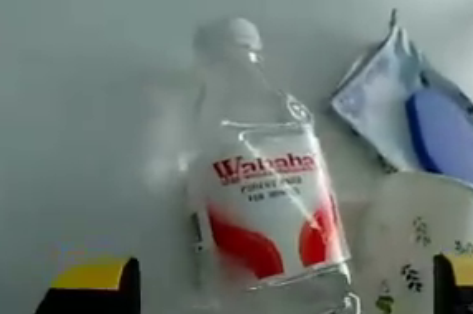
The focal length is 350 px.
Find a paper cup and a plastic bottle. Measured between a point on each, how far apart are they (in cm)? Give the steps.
Paper cup: at (425, 214), depth ≈ 14.1 cm
Plastic bottle: at (270, 247), depth ≈ 10.6 cm
Offset in the image plane ≈ 6.8 cm
Depth offset = 14.1 − 10.6 = 3.5 cm
Distance = √(offset in the image plane² + depth offset²) = √(6.8² + 3.5²) = 7.6 cm
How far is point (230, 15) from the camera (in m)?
0.214
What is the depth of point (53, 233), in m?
0.122
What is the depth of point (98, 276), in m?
0.088
